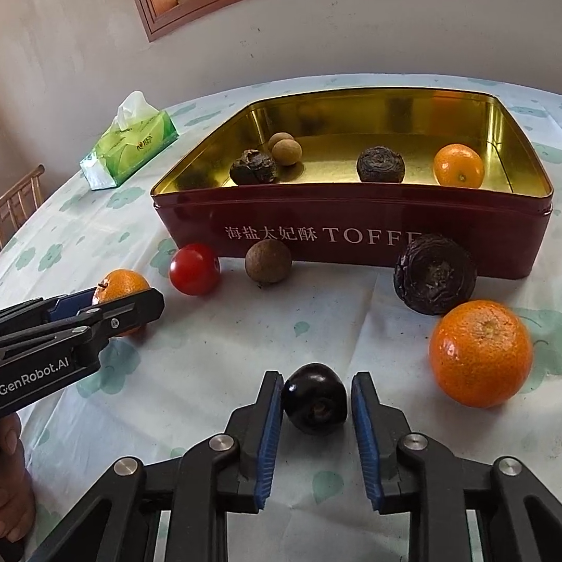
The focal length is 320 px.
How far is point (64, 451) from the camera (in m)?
0.130
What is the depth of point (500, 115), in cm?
19.4
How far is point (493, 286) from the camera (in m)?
0.148
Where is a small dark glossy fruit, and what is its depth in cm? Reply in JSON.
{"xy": [315, 398], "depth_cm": 10.9}
